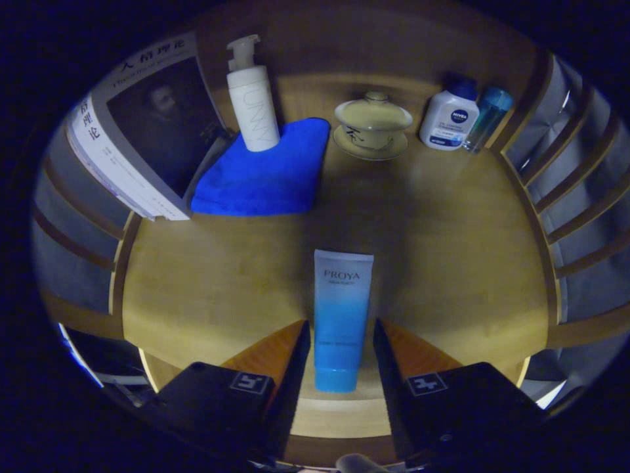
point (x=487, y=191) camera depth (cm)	19.0
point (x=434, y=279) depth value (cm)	15.8
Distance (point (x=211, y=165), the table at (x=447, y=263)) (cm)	31.2
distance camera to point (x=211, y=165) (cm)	25.1
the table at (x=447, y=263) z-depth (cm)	16.2
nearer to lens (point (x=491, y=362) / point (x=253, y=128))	point (x=491, y=362)
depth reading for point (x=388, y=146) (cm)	21.4
